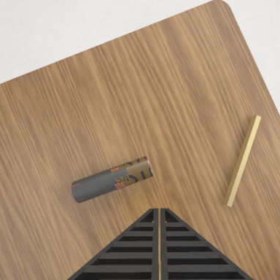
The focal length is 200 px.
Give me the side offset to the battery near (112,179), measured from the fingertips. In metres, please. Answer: 0.029 metres to the left
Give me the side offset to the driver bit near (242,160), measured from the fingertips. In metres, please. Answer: 0.057 metres to the right
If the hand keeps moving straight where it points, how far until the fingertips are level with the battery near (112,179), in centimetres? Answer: approx. 3.2 centimetres
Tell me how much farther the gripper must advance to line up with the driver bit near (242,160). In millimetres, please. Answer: approx. 49 millimetres
